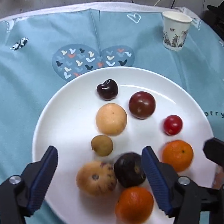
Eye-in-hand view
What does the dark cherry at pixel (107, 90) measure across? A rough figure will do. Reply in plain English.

Probably around 32mm.

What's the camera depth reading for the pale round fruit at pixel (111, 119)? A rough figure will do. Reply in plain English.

Looks like 209mm.

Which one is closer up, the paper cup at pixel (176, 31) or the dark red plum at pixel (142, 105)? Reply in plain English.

The nearer one is the dark red plum.

